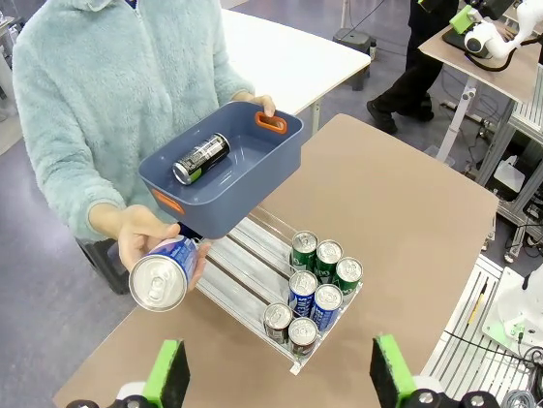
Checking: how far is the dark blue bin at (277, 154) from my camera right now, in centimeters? 60.1
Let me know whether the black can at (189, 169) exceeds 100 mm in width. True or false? false
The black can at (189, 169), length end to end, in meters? 0.125
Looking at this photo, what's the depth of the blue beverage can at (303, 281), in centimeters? 63.6
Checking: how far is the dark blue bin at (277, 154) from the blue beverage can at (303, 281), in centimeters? 23.3
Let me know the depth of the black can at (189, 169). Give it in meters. 0.634
